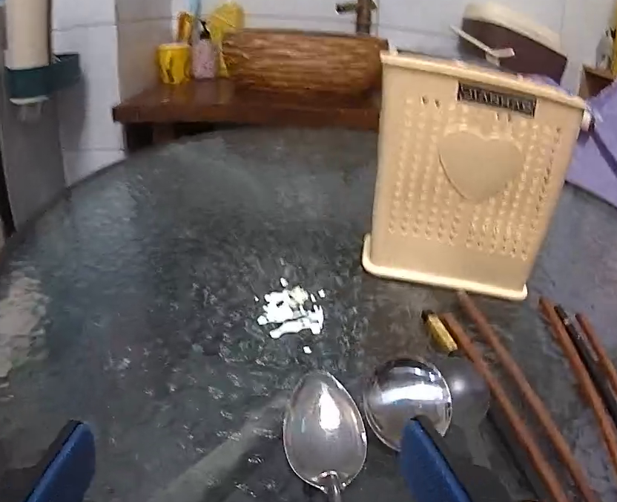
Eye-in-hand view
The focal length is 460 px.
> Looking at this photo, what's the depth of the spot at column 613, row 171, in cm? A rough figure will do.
77
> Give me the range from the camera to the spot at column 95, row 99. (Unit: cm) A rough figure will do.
91
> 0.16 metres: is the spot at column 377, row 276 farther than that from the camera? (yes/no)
Yes.
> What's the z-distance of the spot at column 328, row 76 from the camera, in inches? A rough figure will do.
35
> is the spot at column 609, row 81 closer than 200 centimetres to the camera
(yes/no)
Yes.
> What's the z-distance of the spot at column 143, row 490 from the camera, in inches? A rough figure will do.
7
